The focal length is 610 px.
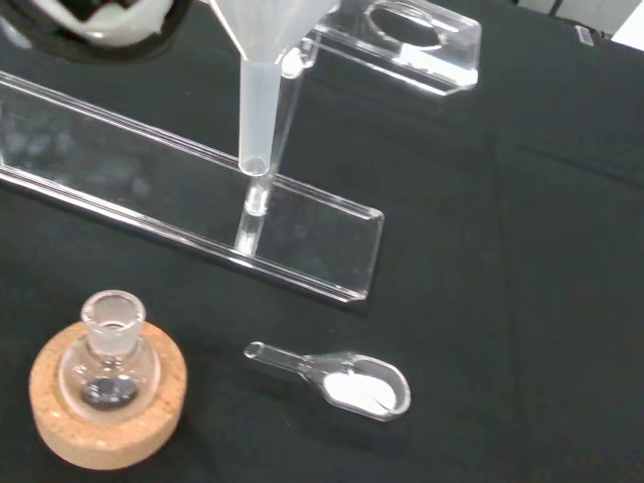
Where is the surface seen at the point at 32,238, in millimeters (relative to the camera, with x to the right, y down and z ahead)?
(-190, -2, 404)

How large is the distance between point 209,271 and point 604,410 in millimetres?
300

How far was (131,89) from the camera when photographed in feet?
1.727

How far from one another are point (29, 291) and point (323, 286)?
19.0cm

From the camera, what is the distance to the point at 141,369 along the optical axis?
319 mm

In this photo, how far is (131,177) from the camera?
18.09 inches

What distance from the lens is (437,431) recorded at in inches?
15.62

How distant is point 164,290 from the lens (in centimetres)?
40.7

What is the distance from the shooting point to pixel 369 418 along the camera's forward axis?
0.389 m

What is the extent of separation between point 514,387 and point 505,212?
0.184 meters

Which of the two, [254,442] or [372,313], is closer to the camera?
[254,442]

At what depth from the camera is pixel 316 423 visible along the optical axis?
377 mm

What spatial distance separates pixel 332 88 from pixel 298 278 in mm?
251

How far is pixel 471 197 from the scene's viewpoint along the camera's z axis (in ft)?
1.851

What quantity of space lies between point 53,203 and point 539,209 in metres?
0.418

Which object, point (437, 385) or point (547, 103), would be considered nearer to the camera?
point (437, 385)

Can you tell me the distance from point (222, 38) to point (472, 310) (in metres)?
0.362

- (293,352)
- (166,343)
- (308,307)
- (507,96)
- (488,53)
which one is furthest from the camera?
(488,53)

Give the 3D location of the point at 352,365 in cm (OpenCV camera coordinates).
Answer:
(1.7, 7.6, 37.8)

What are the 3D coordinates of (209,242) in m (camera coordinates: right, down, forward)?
(-0.082, 0.000, 0.440)

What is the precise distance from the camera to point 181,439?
13.69 inches

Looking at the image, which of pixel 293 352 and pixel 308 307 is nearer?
pixel 293 352

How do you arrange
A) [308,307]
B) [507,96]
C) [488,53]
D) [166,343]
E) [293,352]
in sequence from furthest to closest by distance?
[488,53], [507,96], [308,307], [293,352], [166,343]
